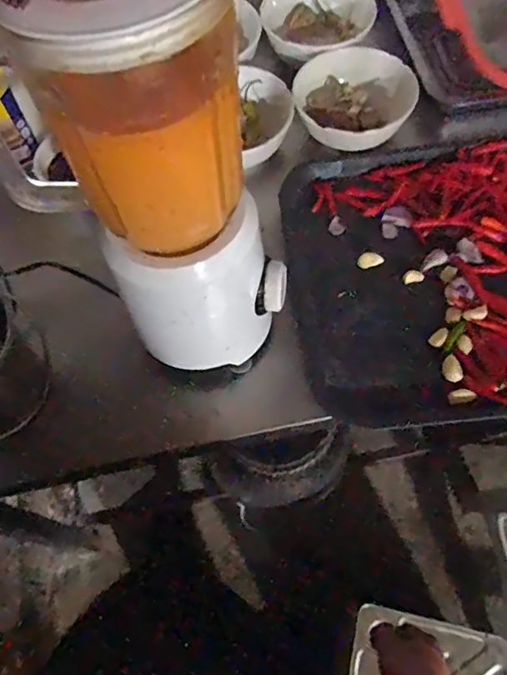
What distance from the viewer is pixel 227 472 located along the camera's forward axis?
0.543 metres

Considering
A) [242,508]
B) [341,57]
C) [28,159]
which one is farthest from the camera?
[341,57]

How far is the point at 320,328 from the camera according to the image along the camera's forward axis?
569mm

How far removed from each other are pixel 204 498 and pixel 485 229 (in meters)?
0.427

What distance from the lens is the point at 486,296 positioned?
570mm

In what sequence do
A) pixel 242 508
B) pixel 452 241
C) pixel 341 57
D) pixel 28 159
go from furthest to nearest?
pixel 341 57
pixel 452 241
pixel 242 508
pixel 28 159

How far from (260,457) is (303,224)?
27.7 centimetres

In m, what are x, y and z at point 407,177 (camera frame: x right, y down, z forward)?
(0.187, -0.194, 0.640)

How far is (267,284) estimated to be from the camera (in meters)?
0.484

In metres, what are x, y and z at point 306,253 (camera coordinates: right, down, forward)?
(0.061, -0.097, 0.608)

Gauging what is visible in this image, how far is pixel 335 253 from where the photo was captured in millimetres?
607

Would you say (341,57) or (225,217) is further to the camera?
(341,57)

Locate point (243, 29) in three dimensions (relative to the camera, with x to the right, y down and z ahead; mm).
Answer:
(-15, -438, 750)

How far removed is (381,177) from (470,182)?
10.5cm

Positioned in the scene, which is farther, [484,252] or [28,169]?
[484,252]

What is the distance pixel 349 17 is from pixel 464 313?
0.505m

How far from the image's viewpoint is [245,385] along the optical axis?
1.818 feet

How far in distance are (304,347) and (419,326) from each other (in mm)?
124

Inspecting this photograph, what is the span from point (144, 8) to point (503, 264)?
47.4 cm

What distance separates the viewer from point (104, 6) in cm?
23.9

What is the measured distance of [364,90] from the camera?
0.682 metres

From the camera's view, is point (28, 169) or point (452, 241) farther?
point (452, 241)

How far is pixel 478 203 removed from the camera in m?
0.612
